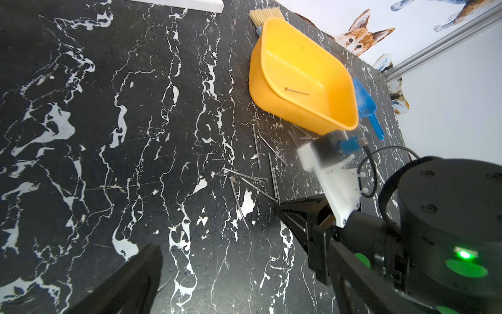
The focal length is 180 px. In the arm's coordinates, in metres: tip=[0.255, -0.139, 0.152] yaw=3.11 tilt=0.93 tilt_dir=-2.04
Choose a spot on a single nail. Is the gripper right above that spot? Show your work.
Single nail: at (294, 91)
Spot straight below the gripper: (187, 234)
Error right in the picture ≈ 0.193 m
Error up in the picture ≈ 0.257 m
Picture right, in the arm's axes = (cos(yaw), sin(yaw)) = (cos(3.11), sin(3.11)) = (-1.000, 0.032)
Picture up, in the arm's axes = (-sin(yaw), cos(yaw)) = (-0.032, -1.000)
Move = error right · picture right + error up · picture up = 0.193 · (-1.000, 0.032) + 0.257 · (-0.032, -1.000) = (-0.201, -0.251) m
Target = tip + move = (0.255, -0.139) + (-0.201, -0.251) = (0.054, -0.390) m
Distance to move = √((-0.201)² + (-0.251)²) = 0.322 m
Lined up (within 0.02 m)? 0.322 ≥ 0.02, so no
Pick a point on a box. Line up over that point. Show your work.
Box: at (271, 108)
Spot straight below the gripper: (187, 234)
Error right in the picture ≈ 0.118 m
Error up in the picture ≈ 0.186 m
Picture right, in the arm's axes = (cos(yaw), sin(yaw)) = (cos(3.11), sin(3.11)) = (-1.000, 0.032)
Picture up, in the arm's axes = (-sin(yaw), cos(yaw)) = (-0.032, -1.000)
Move = error right · picture right + error up · picture up = 0.118 · (-1.000, 0.032) + 0.186 · (-0.032, -1.000) = (-0.124, -0.182) m
Target = tip + move = (0.255, -0.139) + (-0.124, -0.182) = (0.131, -0.321) m
Distance to move = √((-0.124)² + (-0.182)²) = 0.220 m
Lined up to begin with (within 0.02 m)? 0.220 ≥ 0.02, so no
